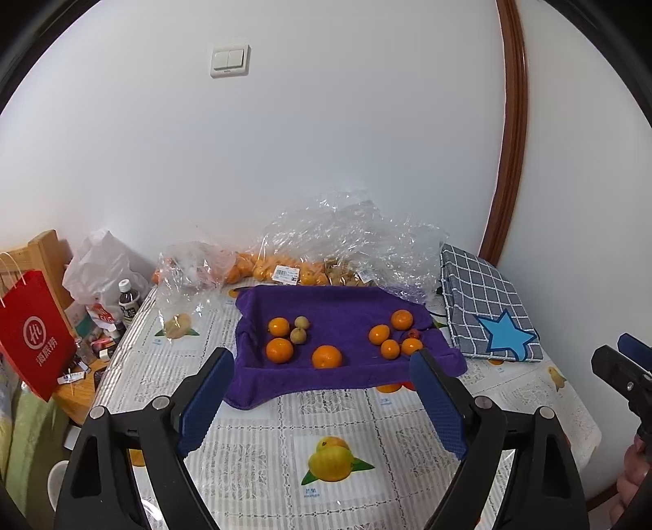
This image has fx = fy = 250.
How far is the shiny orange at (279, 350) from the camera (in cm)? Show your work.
Real size ≈ 4.1 cm
Endpoints: (265, 350), (293, 350)
Size in pixels = 293 − 265 = 28 px
Distance from the camera = focal length × real size ÷ size in pixels = 250 × 4.1 ÷ 28 = 36.6 cm
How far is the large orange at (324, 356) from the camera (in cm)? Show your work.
Real size ≈ 4.4 cm
Endpoints: (311, 357), (341, 355)
Size in pixels = √((341 − 311)² + (357 − 355)²) = 30 px
Distance from the camera = focal length × real size ÷ size in pixels = 250 × 4.4 ÷ 30 = 36.7 cm
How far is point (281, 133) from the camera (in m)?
0.500
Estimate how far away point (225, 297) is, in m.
0.502
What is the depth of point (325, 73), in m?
0.431
